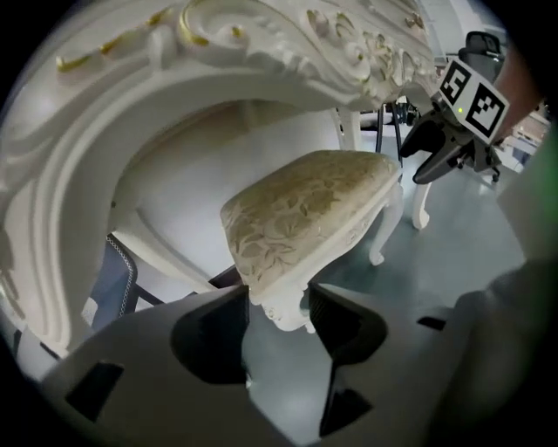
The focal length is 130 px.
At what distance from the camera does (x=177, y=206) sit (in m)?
0.379

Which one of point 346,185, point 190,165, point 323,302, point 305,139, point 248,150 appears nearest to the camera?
point 323,302

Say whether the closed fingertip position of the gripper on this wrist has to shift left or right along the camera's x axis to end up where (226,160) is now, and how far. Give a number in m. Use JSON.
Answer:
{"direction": "left", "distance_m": 0.185}

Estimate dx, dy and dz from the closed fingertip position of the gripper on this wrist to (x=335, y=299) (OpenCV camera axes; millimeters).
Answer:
(23, -12, -48)

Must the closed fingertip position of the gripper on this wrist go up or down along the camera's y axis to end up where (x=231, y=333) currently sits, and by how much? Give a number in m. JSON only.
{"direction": "down", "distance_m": 0.021}

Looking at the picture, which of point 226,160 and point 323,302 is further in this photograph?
point 226,160

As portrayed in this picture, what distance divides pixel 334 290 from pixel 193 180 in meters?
0.472

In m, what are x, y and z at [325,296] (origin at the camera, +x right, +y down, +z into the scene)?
(0.027, 0.043, 0.069)

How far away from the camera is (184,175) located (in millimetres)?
352

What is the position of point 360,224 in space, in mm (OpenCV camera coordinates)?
(122, 2, 178)

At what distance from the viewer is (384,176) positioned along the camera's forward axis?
0.170 metres

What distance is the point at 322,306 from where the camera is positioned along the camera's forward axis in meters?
0.071

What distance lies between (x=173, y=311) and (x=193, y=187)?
438 mm

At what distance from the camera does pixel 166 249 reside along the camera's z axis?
1.277 ft

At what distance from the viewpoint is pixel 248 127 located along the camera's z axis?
0.377 metres

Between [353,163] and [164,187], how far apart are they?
20.29 inches

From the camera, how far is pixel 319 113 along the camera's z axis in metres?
0.469

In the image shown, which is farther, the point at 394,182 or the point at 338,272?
the point at 338,272

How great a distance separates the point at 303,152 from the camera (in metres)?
0.507

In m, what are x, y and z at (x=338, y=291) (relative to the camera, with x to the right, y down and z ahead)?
(0.036, 0.041, 0.070)

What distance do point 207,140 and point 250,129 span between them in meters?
0.145

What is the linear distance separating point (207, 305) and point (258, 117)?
517 millimetres

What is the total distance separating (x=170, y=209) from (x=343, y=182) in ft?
1.654

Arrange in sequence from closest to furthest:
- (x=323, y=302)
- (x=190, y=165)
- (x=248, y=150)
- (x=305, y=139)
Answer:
(x=323, y=302)
(x=190, y=165)
(x=248, y=150)
(x=305, y=139)

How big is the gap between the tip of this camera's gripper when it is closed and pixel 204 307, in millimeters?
71

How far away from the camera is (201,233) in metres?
0.446
